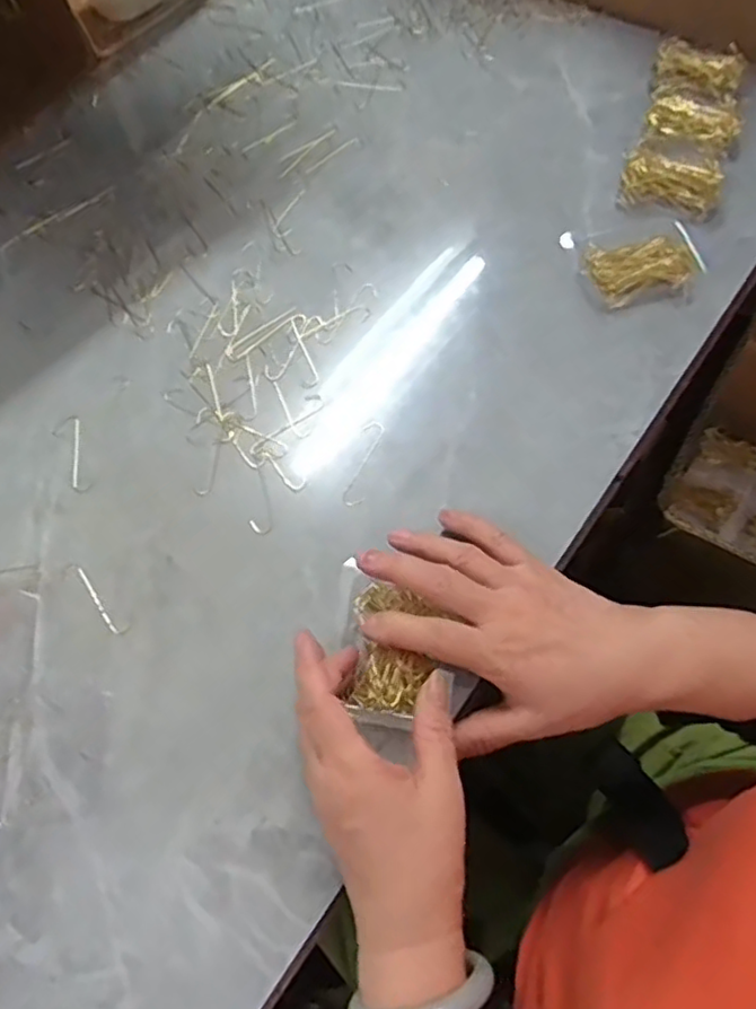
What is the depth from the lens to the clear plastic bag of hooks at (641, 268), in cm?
50.9
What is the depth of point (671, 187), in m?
0.53
